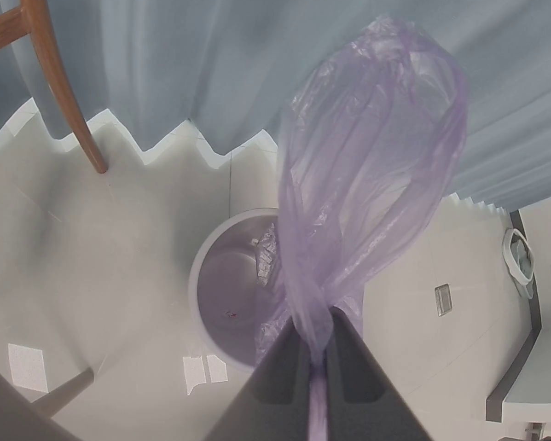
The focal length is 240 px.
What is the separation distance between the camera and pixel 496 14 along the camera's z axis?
192 mm

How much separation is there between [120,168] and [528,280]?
2.119 metres

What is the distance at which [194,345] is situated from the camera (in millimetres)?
465

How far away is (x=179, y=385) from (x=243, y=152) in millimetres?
556

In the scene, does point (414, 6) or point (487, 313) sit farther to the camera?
point (487, 313)

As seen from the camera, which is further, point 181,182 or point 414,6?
point 181,182

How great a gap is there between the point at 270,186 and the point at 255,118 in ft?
0.705

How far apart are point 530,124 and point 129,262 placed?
3.503 feet

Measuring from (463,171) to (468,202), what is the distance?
54.8 centimetres

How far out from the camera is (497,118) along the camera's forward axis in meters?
0.403

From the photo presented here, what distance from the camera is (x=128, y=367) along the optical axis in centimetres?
40.4

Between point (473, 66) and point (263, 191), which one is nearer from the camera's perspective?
point (473, 66)

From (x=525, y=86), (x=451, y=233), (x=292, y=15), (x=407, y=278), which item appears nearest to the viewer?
(x=292, y=15)

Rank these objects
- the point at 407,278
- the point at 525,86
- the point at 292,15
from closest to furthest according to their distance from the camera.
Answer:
the point at 292,15 < the point at 525,86 < the point at 407,278

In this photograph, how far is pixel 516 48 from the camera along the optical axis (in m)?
0.218

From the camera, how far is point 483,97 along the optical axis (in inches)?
14.06

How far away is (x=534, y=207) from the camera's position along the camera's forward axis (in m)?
1.149

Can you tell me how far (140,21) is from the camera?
208 millimetres

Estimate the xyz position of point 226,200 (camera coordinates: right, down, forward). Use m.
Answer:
(-0.117, -0.046, 0.573)

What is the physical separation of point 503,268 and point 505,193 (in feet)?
1.737

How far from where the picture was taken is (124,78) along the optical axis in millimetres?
329

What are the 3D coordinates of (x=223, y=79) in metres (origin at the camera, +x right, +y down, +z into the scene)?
(-0.097, -0.239, 0.370)

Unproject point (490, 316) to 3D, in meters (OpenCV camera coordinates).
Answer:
(1.075, 0.550, 0.902)
